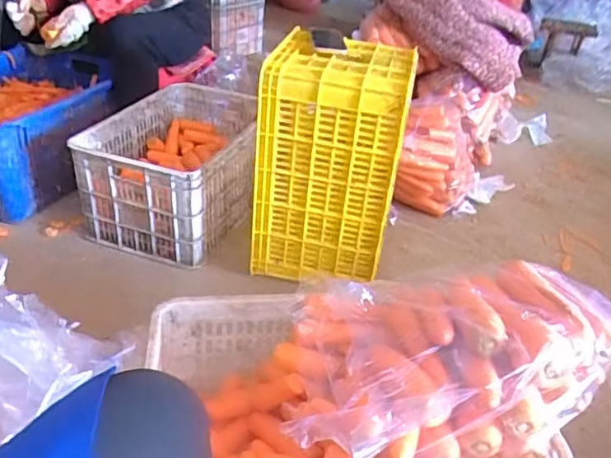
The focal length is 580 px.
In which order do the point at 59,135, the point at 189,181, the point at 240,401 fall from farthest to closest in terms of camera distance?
the point at 59,135 > the point at 189,181 > the point at 240,401

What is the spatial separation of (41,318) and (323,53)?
2.506 feet

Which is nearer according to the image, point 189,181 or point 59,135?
point 189,181

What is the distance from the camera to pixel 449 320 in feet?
2.265

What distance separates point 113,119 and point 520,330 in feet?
3.876

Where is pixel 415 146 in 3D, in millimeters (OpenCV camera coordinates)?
(294, -222, 1549)

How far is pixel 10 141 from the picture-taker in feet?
4.566

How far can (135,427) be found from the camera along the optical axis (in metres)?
0.478

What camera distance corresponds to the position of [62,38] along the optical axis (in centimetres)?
160.9

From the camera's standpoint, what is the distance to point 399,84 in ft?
3.751

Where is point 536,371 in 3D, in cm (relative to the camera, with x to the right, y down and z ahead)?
(25.6, 15.7, 64.0)

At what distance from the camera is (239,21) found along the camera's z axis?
2.535 meters

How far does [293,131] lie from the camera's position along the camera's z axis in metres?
1.188

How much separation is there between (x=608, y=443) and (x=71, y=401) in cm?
100.9

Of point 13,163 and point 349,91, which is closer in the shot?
point 349,91

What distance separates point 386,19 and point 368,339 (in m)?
1.423

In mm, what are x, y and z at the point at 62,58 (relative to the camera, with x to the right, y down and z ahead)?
(-722, -506, 1722)

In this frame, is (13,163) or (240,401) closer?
(240,401)

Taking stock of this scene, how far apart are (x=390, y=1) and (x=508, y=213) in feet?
2.614

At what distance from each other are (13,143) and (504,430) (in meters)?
1.289

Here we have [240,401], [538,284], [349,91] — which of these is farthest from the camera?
[349,91]

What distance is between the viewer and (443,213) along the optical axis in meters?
1.739

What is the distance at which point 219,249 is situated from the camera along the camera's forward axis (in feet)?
5.119
